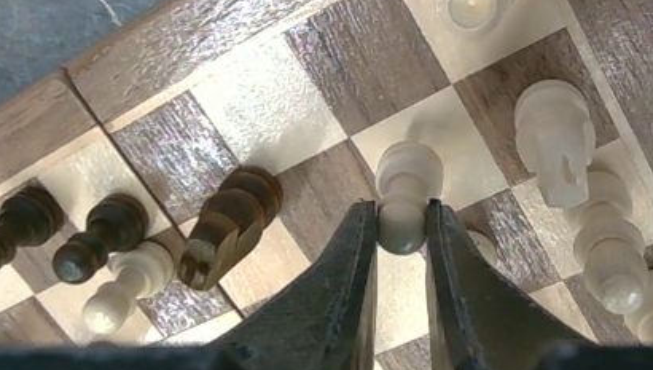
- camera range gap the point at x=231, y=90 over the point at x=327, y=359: 105 mm
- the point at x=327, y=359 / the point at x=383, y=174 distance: 95 mm
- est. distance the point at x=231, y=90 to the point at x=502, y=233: 79 mm
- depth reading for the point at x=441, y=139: 169 mm
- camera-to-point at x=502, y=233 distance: 176 mm
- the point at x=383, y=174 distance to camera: 163 mm
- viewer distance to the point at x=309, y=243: 192 mm
